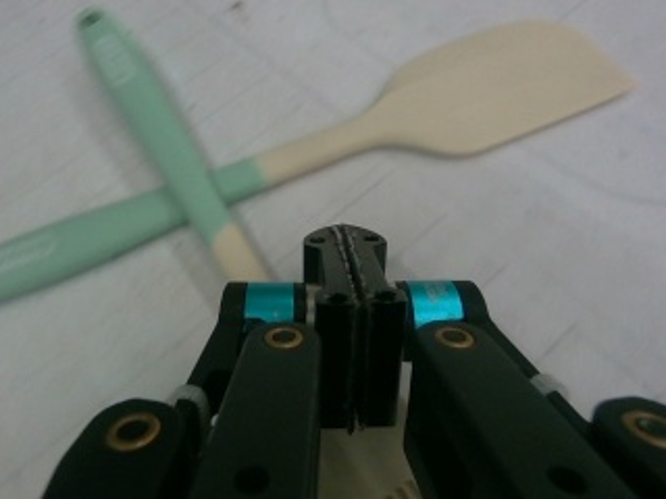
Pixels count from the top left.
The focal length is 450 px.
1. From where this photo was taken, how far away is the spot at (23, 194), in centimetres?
~13.8 centimetres
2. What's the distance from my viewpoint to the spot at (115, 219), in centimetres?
~12.8 centimetres
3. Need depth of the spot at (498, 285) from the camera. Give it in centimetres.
~11.0 centimetres
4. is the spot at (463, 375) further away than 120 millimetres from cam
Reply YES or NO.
NO
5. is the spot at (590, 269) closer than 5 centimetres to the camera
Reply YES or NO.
NO
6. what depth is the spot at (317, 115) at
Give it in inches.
~5.5 inches
